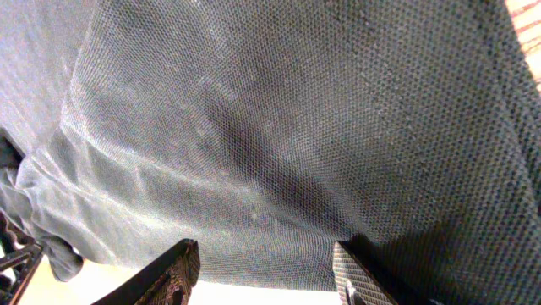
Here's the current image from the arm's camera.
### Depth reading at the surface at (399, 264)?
around 8.2 centimetres

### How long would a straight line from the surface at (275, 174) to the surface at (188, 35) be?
around 5.1 centimetres

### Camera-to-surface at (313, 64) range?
around 6.8 centimetres

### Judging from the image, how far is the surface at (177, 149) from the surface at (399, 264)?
around 8.9 centimetres

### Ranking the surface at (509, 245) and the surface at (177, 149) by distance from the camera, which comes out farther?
the surface at (177, 149)

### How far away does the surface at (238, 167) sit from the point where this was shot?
around 9.6 centimetres

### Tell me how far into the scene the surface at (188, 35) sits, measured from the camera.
around 8.3 centimetres

